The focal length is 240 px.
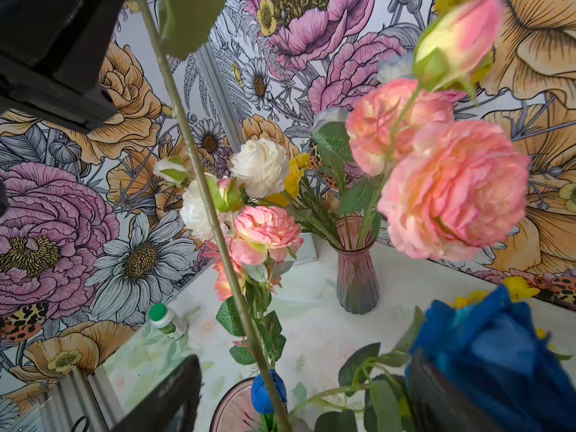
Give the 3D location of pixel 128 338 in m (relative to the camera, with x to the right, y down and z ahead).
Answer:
(-0.470, 0.339, 0.737)

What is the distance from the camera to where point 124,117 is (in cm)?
63.5

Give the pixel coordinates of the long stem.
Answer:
(222,239)

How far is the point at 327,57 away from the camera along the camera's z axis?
1.728 feet

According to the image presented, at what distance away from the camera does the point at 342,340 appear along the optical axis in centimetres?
53.1

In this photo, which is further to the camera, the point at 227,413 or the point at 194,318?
the point at 194,318

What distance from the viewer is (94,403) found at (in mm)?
580

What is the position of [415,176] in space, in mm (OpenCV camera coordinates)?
(68, -19, 124)

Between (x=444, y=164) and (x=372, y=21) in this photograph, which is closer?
(x=444, y=164)

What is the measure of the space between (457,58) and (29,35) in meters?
0.177

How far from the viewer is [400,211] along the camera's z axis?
13.0 cm

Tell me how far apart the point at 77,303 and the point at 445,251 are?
2.699 ft

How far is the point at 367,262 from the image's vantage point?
0.499m

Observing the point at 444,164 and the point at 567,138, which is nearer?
the point at 444,164

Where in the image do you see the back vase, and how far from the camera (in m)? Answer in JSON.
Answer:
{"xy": [356, 269], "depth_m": 0.501}

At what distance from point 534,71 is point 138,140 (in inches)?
32.01

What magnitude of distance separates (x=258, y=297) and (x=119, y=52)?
2.162ft

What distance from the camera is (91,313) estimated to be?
0.662 m

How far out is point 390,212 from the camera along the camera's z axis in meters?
0.137
